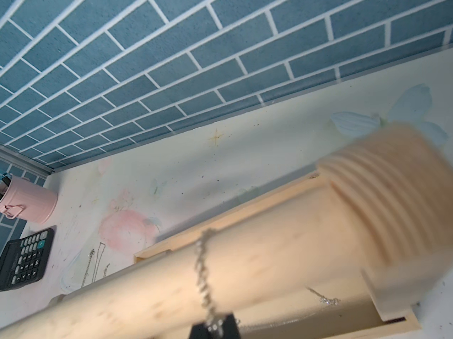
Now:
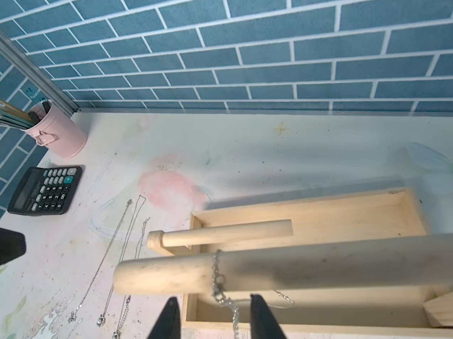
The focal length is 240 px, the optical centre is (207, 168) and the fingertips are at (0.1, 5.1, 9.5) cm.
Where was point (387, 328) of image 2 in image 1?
[334, 337]
